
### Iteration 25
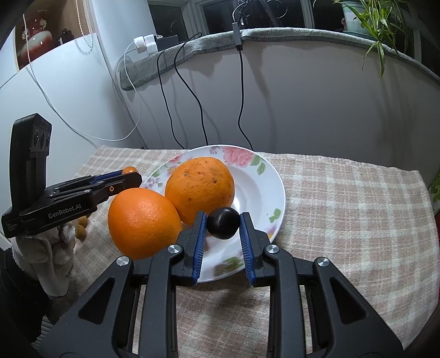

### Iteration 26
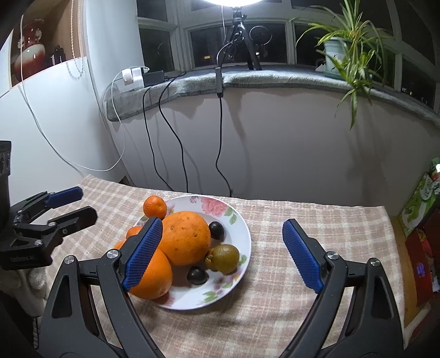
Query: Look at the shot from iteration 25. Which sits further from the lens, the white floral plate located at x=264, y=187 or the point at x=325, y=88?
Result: The point at x=325, y=88
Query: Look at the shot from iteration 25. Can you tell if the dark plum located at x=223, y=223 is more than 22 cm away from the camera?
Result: Nope
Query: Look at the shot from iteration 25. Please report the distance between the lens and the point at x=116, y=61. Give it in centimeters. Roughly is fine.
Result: 41 cm
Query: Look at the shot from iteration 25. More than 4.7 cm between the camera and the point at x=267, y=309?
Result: Yep
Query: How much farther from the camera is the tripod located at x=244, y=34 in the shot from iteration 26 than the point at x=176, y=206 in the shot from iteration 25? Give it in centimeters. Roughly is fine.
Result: 17 cm
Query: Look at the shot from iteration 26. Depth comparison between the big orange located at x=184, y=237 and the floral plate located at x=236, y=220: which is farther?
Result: The floral plate
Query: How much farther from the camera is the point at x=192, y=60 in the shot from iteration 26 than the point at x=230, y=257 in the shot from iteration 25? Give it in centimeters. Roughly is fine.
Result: 84 cm
